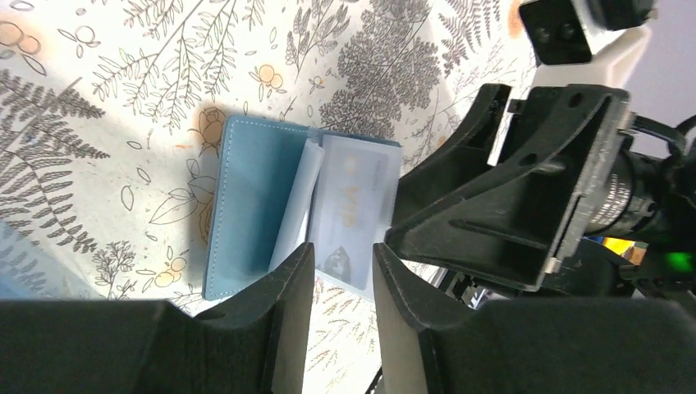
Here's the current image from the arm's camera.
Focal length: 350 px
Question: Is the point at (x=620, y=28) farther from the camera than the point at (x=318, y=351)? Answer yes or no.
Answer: no

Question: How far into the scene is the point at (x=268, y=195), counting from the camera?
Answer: The camera is 0.206 m from the point at (x=268, y=195).

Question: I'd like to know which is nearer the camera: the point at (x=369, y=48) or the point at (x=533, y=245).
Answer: The point at (x=533, y=245) is the nearer one.

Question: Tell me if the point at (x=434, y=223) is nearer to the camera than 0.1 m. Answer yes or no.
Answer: no

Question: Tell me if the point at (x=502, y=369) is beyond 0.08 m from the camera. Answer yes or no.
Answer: no

